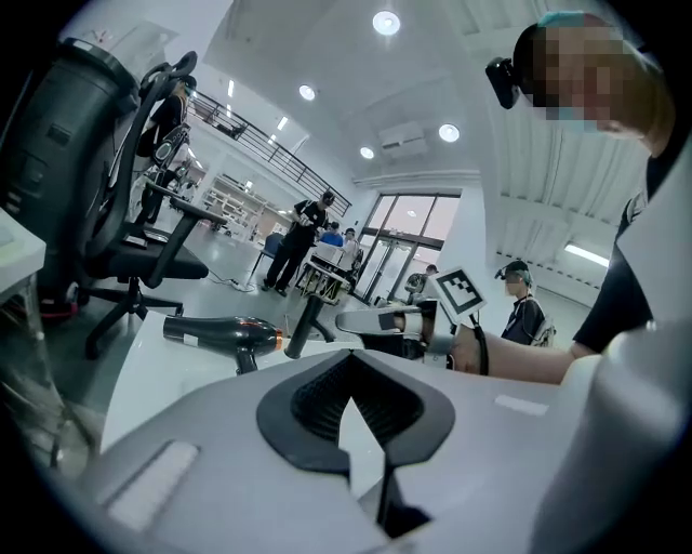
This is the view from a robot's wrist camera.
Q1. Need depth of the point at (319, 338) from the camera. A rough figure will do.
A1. 163 centimetres

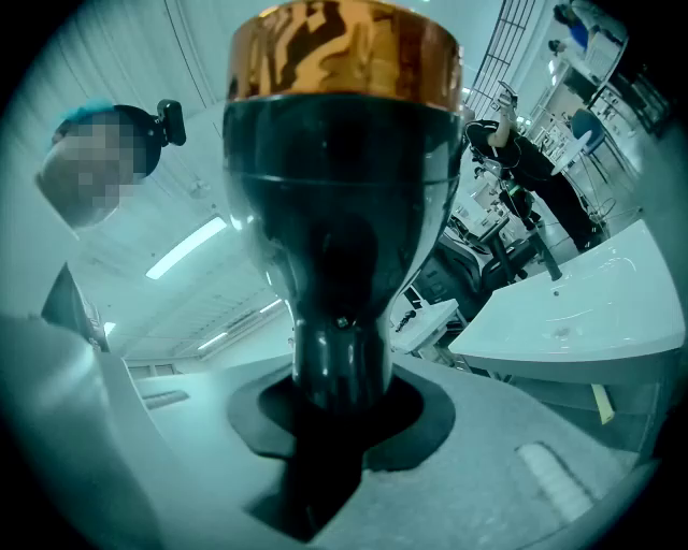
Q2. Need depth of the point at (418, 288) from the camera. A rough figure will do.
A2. 167 centimetres

